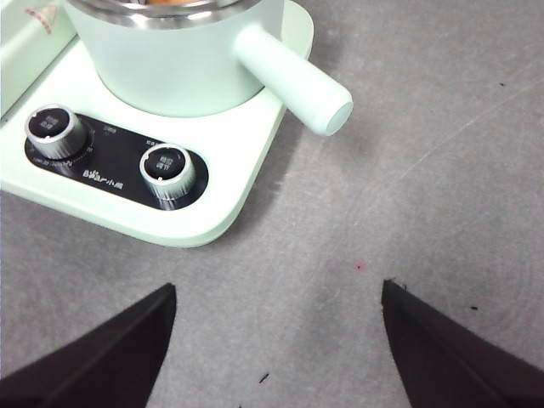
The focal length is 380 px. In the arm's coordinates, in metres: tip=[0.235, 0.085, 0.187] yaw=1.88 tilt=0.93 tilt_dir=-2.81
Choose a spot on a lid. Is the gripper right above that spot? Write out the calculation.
Lid: pixel (146, 14)
Spot straight below the gripper: (282, 374)
Error right in the image ≈ -0.078 m
Error up in the image ≈ 0.164 m
Image right, in the arm's axes = (cos(yaw), sin(yaw)) = (cos(1.88), sin(1.88)) = (-0.304, 0.953)
Image up, in the arm's axes = (-sin(yaw), cos(yaw)) = (-0.953, -0.304)
Move = error right * image right + error up * image up = -0.078 * (-0.304, 0.953) + 0.164 * (-0.953, -0.304) = (-0.133, -0.124) m
Target = tip + move = (0.235, 0.085) + (-0.133, -0.124) = (0.102, -0.039) m
Distance to move = sqrt((-0.133)^2 + (-0.124)^2) = 0.182 m
Lined up (within 0.02 m)? 0.182 >= 0.02, so no
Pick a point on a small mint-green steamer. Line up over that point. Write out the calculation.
Small mint-green steamer: pixel (193, 59)
Spot straight below the gripper: (282, 374)
Error right in the image ≈ -0.058 m
Error up in the image ≈ 0.166 m
Image right, in the arm's axes = (cos(yaw), sin(yaw)) = (cos(1.88), sin(1.88)) = (-0.304, 0.953)
Image up, in the arm's axes = (-sin(yaw), cos(yaw)) = (-0.953, -0.304)
Move = error right * image right + error up * image up = -0.058 * (-0.304, 0.953) + 0.166 * (-0.953, -0.304) = (-0.141, -0.106) m
Target = tip + move = (0.235, 0.085) + (-0.141, -0.106) = (0.094, -0.021) m
Distance to move = sqrt((-0.141)^2 + (-0.106)^2) = 0.176 m
Lined up already (within 0.02 m)? 0.176 >= 0.02, so no
